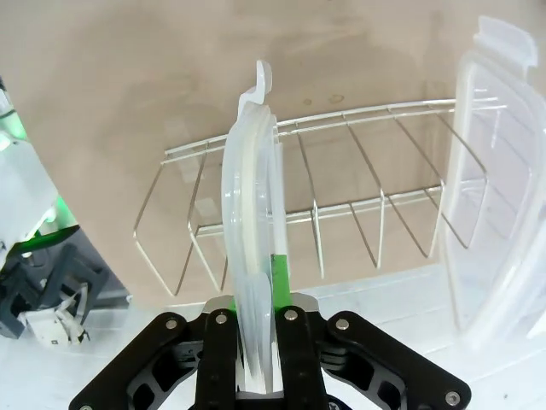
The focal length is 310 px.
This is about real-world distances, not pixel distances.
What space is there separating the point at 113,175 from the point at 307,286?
0.813 ft

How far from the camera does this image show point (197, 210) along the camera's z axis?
0.289 metres

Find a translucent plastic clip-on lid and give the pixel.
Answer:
[249,196]

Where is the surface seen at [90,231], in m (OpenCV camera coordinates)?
(-0.205, 0.023, 0.306)

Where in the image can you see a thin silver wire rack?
(341, 206)

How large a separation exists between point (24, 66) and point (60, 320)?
59.48 inches

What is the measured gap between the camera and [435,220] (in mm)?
300

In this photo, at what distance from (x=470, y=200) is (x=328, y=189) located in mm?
161

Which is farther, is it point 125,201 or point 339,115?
point 125,201

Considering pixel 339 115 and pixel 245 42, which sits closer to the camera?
pixel 245 42

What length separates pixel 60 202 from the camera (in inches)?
17.46

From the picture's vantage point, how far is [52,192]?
0.415m

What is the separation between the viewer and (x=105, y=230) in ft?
0.998

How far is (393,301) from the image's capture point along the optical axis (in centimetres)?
135.1

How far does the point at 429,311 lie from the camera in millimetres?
1249

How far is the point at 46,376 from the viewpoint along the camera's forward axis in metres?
1.420

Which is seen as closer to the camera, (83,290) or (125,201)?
(125,201)

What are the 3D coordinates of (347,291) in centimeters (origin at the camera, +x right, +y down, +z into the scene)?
(36.9, 39.7, 147.5)

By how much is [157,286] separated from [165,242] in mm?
83
